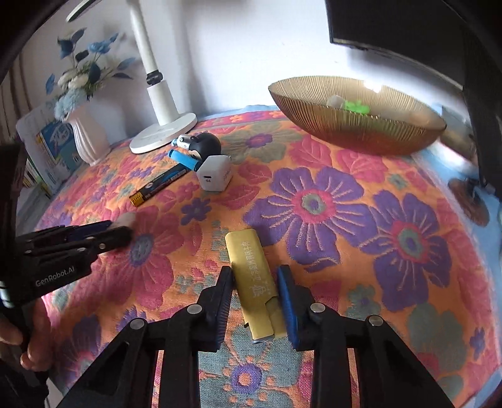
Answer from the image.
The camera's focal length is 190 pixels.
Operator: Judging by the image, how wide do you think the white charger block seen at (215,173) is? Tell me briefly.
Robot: I'd put it at 0.036m.
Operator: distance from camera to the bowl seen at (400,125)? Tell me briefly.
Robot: The bowl seen at (400,125) sits about 0.116m away.
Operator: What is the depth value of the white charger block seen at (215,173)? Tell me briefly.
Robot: 0.173m from the camera.
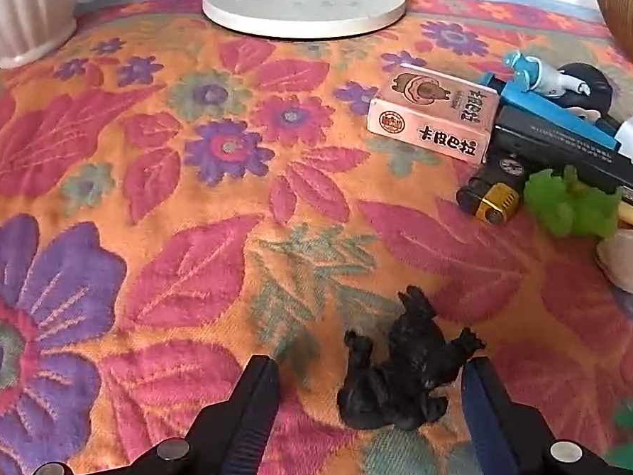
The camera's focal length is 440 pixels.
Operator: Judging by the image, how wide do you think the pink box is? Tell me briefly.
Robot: I'd put it at 0.052m.
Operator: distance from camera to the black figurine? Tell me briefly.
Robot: The black figurine sits about 0.116m away.
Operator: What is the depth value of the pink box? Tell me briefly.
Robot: 0.181m from the camera.
